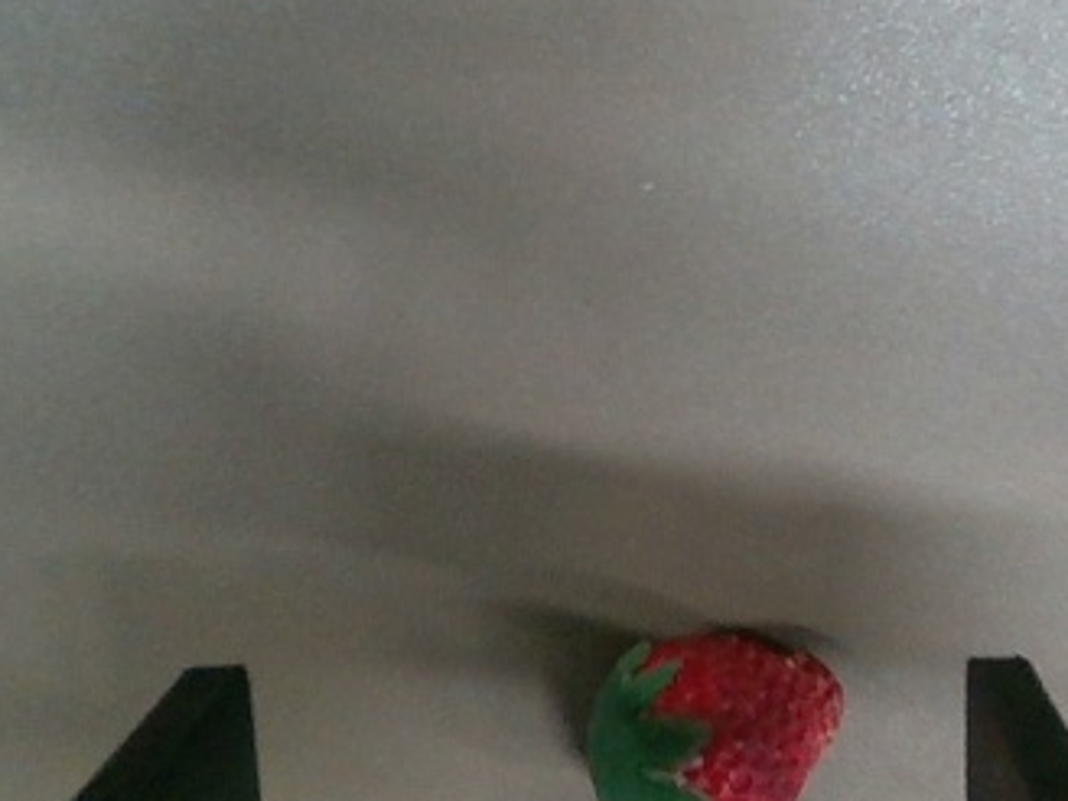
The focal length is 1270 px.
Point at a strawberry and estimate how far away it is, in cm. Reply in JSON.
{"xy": [714, 721], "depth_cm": 17.5}
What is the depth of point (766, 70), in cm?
17.7
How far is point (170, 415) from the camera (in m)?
0.18
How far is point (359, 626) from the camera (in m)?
0.19
